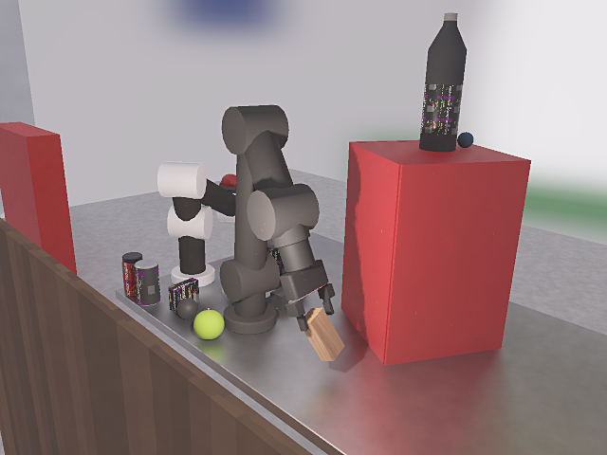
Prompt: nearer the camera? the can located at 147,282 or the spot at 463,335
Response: the spot at 463,335

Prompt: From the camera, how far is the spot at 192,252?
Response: approx. 1.61 meters

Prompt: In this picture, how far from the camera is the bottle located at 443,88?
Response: approx. 1.21 meters

